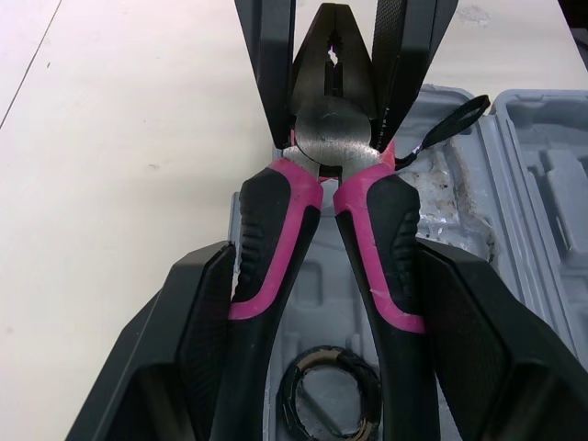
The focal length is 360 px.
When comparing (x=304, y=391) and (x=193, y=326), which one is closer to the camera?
(x=193, y=326)

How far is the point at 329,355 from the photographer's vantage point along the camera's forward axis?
0.543 feet

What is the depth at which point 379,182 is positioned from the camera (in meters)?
0.089

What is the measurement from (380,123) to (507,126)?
0.486 feet

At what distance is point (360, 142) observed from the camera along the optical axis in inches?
4.11

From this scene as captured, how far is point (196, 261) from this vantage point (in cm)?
7.7

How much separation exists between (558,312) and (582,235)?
2.03 inches

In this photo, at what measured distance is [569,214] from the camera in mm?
191

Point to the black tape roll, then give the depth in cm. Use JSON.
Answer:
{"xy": [333, 398], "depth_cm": 16.0}

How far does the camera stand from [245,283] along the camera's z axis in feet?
0.273

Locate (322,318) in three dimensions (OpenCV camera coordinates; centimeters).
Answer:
(1.5, 4.8, 17.8)

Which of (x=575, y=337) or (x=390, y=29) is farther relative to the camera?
(x=575, y=337)

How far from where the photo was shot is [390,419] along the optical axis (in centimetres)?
7.6

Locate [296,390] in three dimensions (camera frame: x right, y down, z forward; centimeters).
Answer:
(0.2, 7.6, 16.1)

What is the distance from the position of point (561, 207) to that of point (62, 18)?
387mm

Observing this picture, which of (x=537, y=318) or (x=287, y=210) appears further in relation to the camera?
(x=287, y=210)

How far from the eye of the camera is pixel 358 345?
172mm
